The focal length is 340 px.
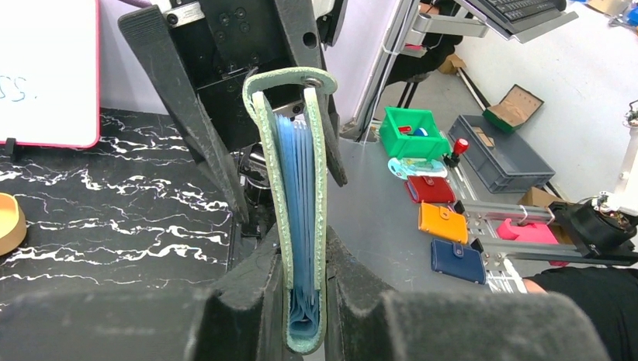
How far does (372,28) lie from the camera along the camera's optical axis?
0.76 meters

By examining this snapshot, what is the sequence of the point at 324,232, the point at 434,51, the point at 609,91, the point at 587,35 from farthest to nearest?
the point at 587,35, the point at 609,91, the point at 434,51, the point at 324,232

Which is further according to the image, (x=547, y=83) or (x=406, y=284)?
(x=547, y=83)

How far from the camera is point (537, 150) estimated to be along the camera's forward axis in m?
2.37

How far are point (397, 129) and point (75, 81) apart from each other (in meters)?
0.70

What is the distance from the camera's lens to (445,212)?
768 millimetres

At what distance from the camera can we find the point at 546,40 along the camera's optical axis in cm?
234.4

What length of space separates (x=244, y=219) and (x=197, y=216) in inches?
19.42

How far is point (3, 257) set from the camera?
0.49m

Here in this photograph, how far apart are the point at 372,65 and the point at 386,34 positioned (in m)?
0.09

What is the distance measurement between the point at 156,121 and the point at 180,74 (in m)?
0.68

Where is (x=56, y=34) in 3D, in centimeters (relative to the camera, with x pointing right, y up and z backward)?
(-49.0, 27.2, -60.7)

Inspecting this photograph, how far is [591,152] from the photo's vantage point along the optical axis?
2051 mm

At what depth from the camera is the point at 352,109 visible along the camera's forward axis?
2.966 feet

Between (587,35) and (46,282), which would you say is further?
(587,35)

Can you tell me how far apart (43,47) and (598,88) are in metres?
2.62

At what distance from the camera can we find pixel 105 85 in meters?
0.77

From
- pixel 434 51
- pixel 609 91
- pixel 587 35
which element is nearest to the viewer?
pixel 434 51

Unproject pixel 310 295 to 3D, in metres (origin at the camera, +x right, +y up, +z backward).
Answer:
(-0.003, -0.036, -0.105)

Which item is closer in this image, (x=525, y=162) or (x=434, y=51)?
(x=434, y=51)

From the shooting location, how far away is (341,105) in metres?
0.89

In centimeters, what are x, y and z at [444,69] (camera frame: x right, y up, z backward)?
(114.7, 101.6, -309.9)

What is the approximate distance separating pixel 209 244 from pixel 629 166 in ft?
2.99
